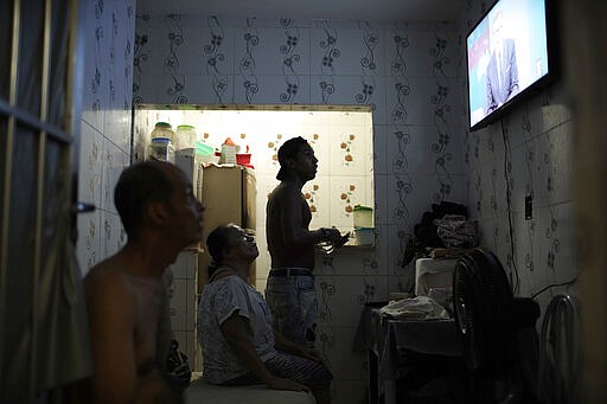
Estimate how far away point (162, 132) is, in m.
3.936
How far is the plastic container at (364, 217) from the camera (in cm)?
389.6
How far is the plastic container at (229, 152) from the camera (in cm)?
437.9
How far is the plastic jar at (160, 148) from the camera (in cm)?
364.3
